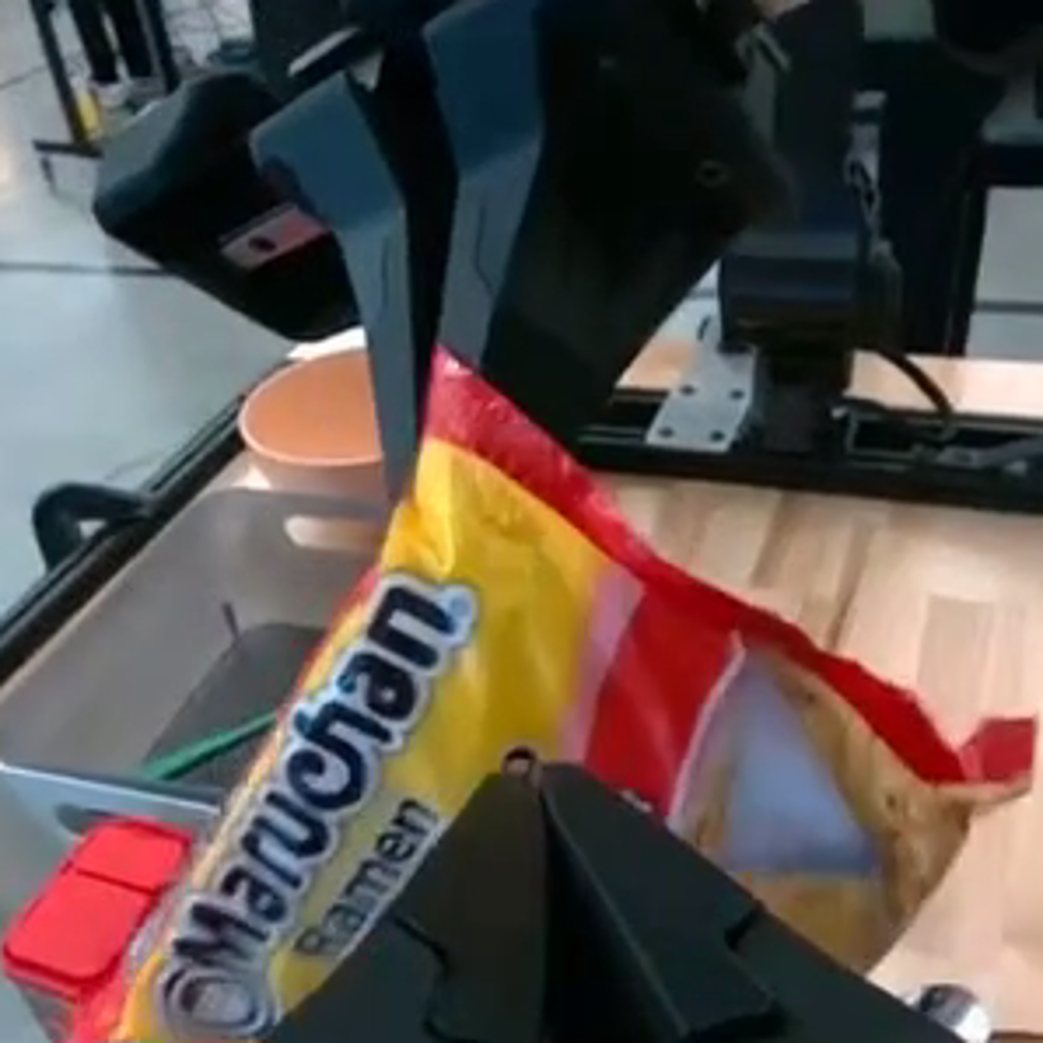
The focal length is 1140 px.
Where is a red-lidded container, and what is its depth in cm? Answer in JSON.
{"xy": [71, 939], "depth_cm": 36.3}
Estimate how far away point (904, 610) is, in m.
0.56
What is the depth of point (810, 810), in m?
0.14
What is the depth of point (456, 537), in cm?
15.0
